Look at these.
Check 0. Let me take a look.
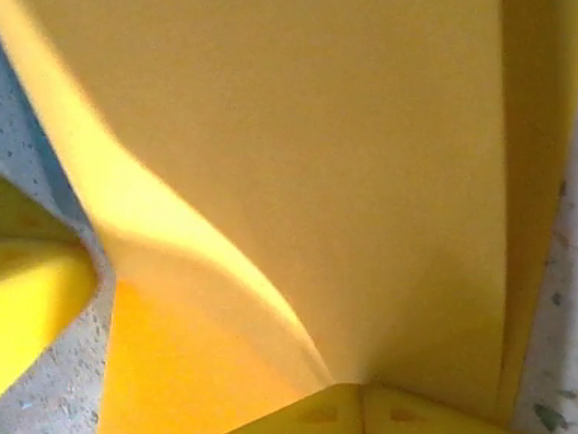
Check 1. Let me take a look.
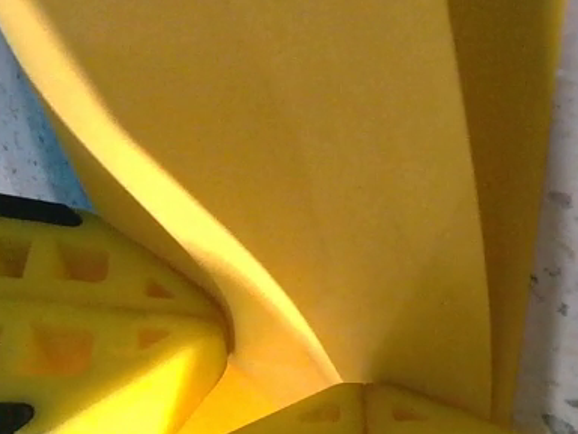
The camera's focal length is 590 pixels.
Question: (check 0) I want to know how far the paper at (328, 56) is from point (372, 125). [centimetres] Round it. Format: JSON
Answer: {"answer_cm": 1}

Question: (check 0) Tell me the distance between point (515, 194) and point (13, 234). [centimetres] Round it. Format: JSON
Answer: {"answer_cm": 10}

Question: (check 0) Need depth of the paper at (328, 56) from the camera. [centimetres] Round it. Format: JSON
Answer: {"answer_cm": 8}

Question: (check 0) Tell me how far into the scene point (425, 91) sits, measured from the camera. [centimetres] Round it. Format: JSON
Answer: {"answer_cm": 7}

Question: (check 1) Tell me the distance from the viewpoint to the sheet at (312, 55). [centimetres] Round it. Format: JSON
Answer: {"answer_cm": 8}

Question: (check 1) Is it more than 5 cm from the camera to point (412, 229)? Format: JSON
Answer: {"answer": true}

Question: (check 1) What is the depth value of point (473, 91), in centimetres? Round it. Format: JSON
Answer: {"answer_cm": 6}

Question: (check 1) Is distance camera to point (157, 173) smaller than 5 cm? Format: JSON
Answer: {"answer": false}

